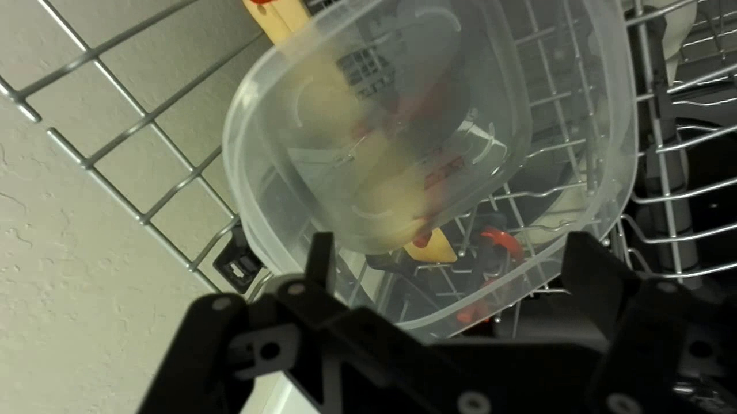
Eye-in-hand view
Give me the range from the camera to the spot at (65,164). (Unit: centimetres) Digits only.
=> 31.9
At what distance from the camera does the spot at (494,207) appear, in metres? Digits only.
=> 0.375
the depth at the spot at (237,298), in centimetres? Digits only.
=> 11.0
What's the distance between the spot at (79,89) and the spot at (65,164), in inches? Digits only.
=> 2.4
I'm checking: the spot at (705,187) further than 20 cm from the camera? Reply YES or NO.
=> YES
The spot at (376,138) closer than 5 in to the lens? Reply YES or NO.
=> NO
